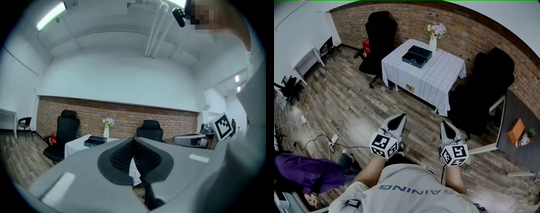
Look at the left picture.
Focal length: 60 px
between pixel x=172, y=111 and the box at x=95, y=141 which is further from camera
Pixel x=172, y=111
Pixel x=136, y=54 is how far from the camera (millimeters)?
1394 mm
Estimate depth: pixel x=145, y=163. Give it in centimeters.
7 cm
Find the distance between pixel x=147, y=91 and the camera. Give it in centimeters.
120 cm
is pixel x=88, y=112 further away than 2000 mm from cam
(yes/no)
No
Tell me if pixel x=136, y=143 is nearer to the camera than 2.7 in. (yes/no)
No
